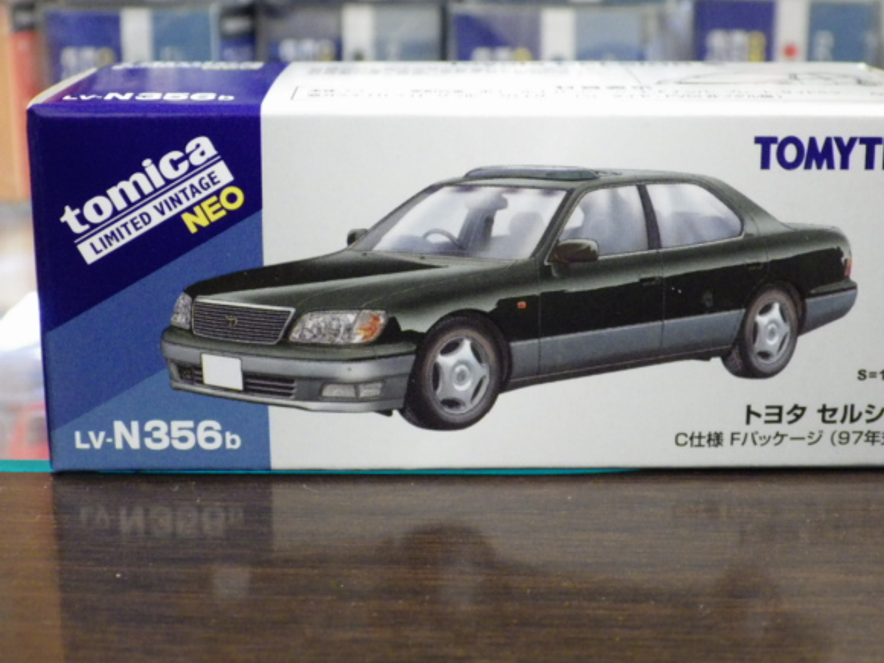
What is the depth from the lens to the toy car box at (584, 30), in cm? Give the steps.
Edge pixels: (449, 33), (691, 33)
Real size across the view ~ 5.7 cm
Size in the image = 691 - 449 = 242 px
Focal length ~ 1660 px
Depth = focal length * real size / size in the image = 1660 * 5.7 / 242 = 39.1 cm
